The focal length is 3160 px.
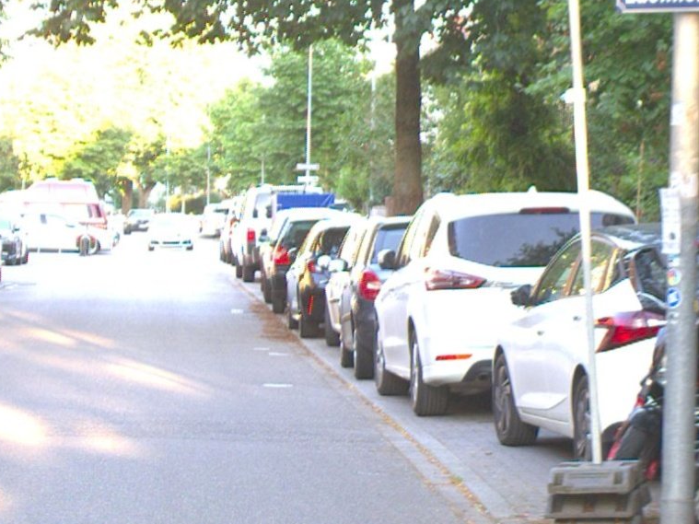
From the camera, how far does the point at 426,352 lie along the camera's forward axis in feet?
80.6

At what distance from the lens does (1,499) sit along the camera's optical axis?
16.5 metres

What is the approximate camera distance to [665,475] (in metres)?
15.4

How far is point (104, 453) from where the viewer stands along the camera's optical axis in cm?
1919

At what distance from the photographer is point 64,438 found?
67.6 feet

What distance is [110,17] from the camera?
39590 millimetres

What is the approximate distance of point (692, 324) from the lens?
577 inches

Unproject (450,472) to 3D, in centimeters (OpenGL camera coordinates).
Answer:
(61, -126, -1893)

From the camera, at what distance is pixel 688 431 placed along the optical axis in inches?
574

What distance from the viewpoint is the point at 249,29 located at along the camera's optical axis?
149ft
